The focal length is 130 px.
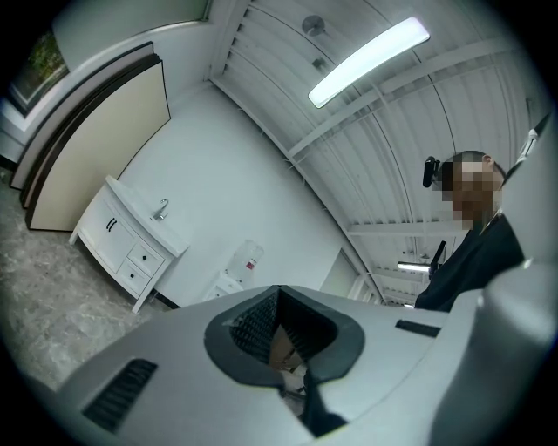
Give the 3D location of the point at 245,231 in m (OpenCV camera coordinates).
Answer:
(-0.449, 0.111, 1.750)

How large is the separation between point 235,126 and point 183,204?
4.574 feet

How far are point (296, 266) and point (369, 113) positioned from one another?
2317 mm

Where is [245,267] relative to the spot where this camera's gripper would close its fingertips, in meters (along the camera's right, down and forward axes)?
(-0.358, 0.422, 1.221)

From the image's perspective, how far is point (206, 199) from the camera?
151.9 centimetres

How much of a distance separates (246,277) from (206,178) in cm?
132.1

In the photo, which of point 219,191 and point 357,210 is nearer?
point 219,191

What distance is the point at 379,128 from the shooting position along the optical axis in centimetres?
104.6

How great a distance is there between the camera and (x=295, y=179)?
7.224 ft

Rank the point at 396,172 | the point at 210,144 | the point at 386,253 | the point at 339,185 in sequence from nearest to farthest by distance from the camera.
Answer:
the point at 396,172 → the point at 210,144 → the point at 339,185 → the point at 386,253

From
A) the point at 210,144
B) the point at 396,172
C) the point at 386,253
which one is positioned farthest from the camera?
the point at 386,253

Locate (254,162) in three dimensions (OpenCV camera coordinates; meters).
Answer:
(-0.365, -0.909, 1.848)

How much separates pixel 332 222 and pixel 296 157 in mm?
1502

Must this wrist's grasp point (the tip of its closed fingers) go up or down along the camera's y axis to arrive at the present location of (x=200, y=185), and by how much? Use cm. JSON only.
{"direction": "up", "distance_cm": 52.2}

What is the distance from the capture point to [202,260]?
4.800 ft

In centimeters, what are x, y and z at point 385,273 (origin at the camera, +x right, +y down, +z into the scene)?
(296.6, 138.9, 292.9)

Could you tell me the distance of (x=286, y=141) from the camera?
1.90 metres

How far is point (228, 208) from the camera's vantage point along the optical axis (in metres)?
1.65

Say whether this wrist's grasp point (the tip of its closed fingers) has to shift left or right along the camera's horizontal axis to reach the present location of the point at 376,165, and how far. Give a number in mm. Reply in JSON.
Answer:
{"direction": "right", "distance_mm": 1265}

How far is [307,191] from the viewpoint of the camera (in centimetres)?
232.2

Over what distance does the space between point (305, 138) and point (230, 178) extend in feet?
3.73

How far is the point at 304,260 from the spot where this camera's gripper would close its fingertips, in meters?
2.24

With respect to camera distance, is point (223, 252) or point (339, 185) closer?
point (223, 252)

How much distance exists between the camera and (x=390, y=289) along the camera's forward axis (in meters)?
3.61

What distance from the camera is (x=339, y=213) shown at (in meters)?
2.45

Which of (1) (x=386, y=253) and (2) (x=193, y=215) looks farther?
(1) (x=386, y=253)

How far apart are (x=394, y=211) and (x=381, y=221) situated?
37.5 cm
